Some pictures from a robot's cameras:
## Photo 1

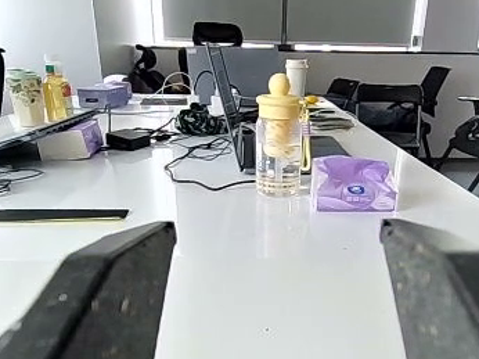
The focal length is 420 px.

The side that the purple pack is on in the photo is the right.
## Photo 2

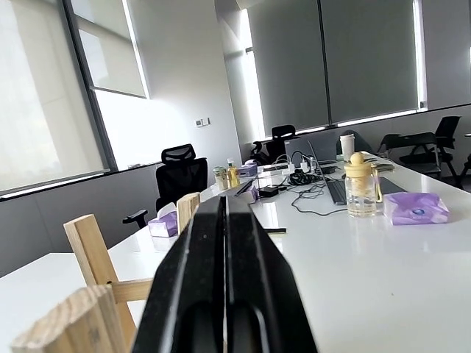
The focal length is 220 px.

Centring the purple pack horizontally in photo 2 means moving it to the left.
